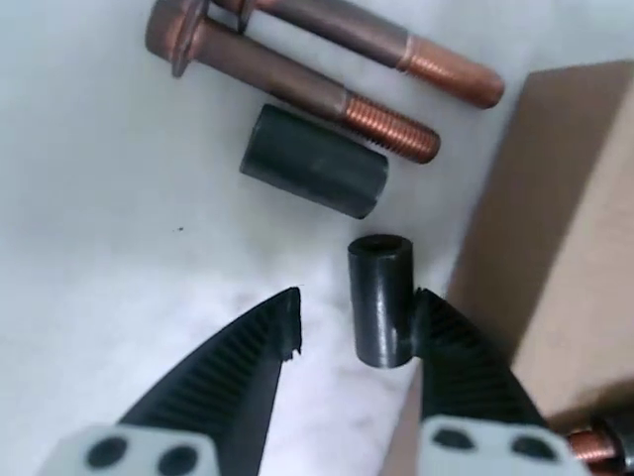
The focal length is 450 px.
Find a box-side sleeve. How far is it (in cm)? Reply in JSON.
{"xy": [380, 312], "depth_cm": 13.8}
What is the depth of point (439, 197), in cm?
14.6
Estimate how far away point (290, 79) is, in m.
0.122
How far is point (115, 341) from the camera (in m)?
0.146
